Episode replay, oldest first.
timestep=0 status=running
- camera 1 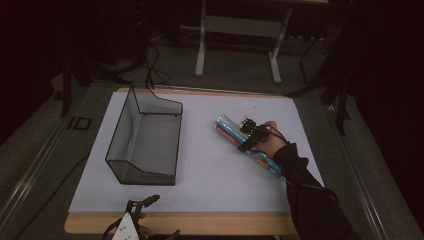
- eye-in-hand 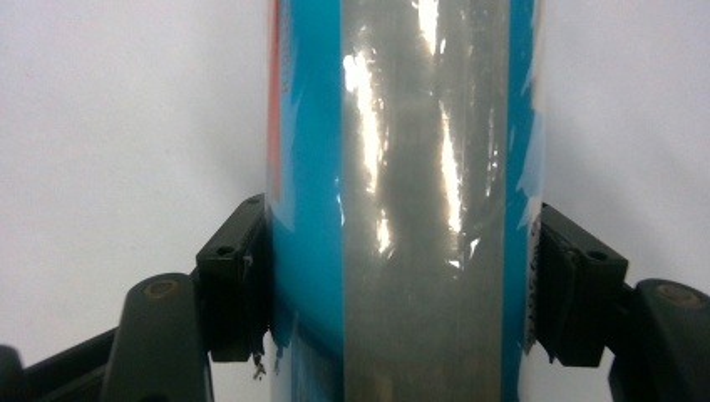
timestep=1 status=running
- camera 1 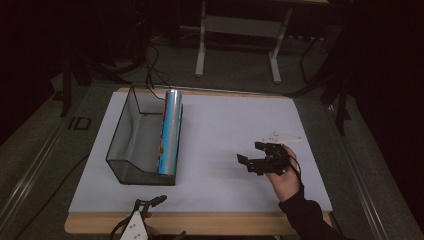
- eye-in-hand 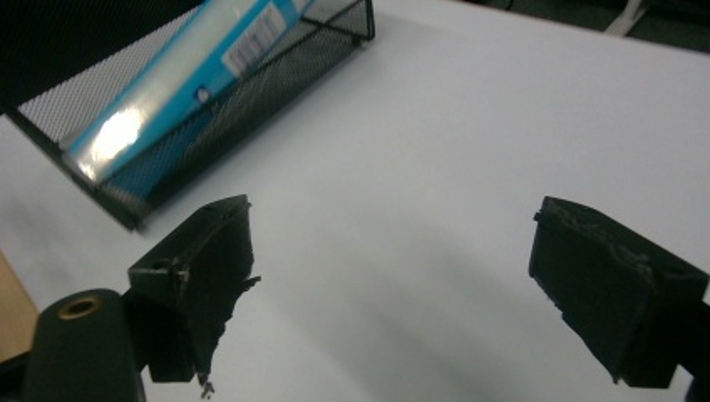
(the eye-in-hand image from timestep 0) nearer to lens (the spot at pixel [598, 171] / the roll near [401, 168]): roll near [401, 168]
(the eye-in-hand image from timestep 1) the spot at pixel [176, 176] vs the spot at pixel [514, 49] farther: spot at pixel [514, 49]
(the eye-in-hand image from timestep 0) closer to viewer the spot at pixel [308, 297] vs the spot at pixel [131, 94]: spot at pixel [308, 297]
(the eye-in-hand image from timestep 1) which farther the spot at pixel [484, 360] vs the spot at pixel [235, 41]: spot at pixel [235, 41]
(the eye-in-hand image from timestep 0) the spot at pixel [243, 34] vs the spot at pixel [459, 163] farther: spot at pixel [243, 34]
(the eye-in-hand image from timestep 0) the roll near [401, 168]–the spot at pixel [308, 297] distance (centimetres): 2.9
